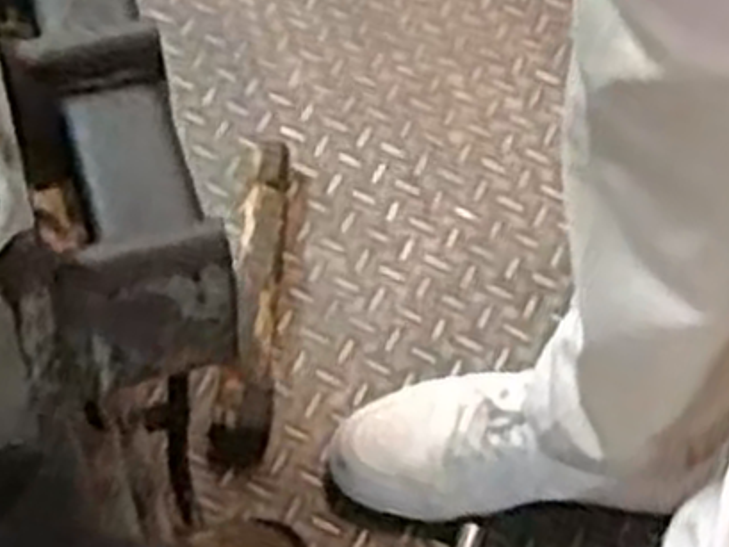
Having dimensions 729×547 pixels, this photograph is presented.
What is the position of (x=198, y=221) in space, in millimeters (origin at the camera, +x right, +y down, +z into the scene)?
(-61, -19, 522)

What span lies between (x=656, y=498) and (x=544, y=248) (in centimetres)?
25.9

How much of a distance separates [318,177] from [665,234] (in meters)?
0.462

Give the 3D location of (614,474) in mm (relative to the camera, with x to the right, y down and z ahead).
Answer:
(168, 136, 957)

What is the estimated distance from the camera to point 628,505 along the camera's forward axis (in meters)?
0.998

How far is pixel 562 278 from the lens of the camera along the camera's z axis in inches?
46.11

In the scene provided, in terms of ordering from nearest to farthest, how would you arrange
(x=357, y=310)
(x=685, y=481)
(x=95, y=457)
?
(x=95, y=457) → (x=685, y=481) → (x=357, y=310)

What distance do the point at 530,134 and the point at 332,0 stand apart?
0.235 meters

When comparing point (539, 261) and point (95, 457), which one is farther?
point (539, 261)

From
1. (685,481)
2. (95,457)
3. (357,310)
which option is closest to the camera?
(95,457)

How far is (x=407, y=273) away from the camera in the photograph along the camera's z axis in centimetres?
117.3

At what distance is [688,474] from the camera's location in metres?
0.995

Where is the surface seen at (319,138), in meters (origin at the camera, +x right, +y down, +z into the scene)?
(-0.039, -0.117, 1.244)

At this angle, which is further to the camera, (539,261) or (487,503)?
(539,261)

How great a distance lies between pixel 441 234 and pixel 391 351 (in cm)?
12.7

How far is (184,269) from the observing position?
0.504 metres

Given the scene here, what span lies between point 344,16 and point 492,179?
22.5 centimetres

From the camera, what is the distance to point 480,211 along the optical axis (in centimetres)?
121.3

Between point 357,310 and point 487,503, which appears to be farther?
point 357,310

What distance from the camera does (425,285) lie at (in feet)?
3.829

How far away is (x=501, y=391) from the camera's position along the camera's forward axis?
1021 mm

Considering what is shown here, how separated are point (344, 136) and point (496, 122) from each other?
5.31 inches

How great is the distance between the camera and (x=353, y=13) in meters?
1.334
